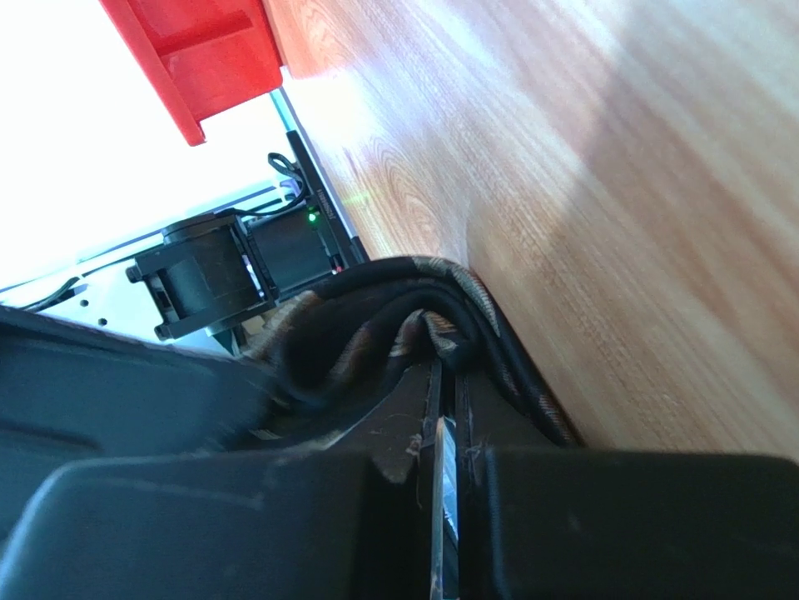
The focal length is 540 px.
[request] Is the fabric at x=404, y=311 right of the gripper or left of it? Use a full sentence.
[reply] In this image, the fabric sits on the gripper's left.
